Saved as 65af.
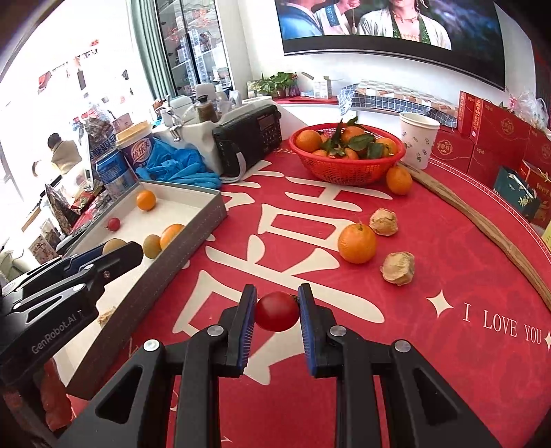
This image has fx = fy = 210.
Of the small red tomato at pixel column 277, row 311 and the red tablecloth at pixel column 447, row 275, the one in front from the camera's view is the small red tomato.
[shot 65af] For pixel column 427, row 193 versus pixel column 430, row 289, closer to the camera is pixel column 430, row 289.
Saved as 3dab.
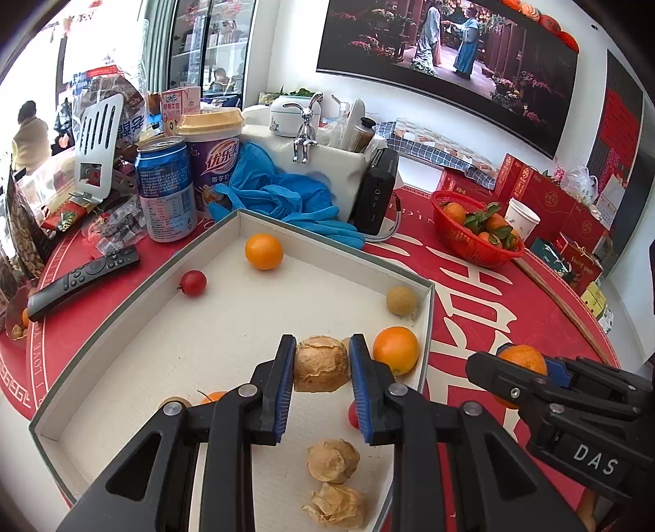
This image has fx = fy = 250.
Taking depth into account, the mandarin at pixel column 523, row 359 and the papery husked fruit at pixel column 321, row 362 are 10.9 cm apart.
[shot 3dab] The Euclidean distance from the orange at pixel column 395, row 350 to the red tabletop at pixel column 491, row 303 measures 18.9 cm.
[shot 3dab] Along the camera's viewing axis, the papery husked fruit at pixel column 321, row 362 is 10.3 cm out.
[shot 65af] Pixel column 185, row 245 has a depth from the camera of 20.4 cm.
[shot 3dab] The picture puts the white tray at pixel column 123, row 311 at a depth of 14.1 cm.
